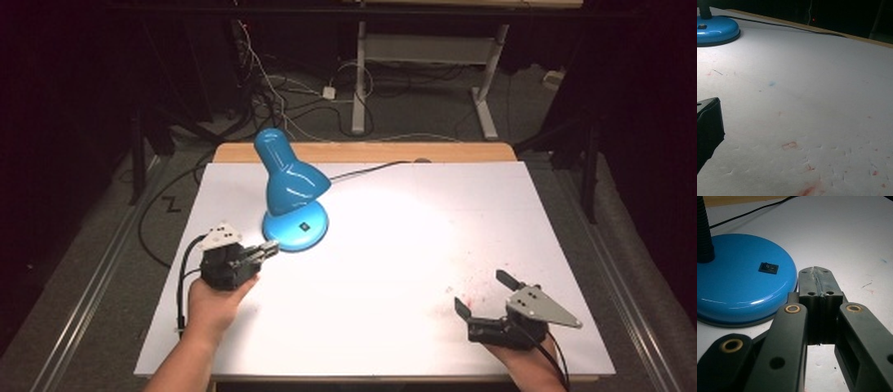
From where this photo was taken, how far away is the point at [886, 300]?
9.7 inches

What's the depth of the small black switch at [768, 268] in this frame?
8.4 inches

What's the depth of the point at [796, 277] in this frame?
8.8 inches

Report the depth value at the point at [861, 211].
17.5 inches

